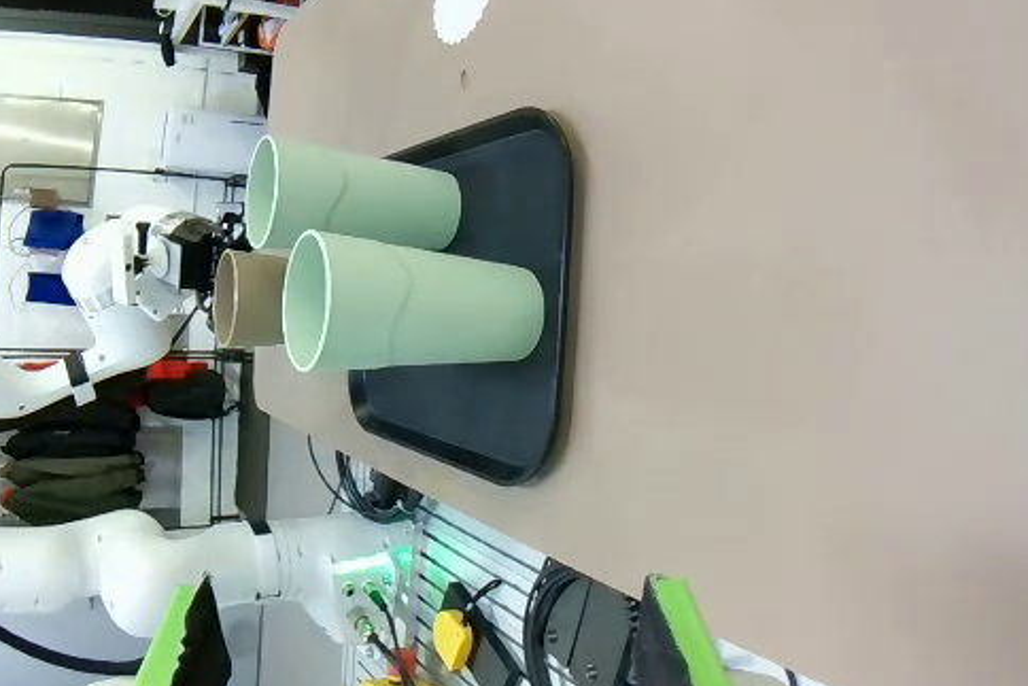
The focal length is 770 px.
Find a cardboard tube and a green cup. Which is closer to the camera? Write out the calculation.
Cardboard tube: at (249, 279), depth ≈ 61.9 cm
Green cup: at (362, 302), depth ≈ 43.9 cm
Compare the depths: 43.9 < 61.9
Answer: green cup
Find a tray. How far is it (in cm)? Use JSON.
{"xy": [485, 419], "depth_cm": 57.5}
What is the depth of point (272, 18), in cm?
304.6
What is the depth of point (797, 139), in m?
0.327
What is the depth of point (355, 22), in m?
0.816
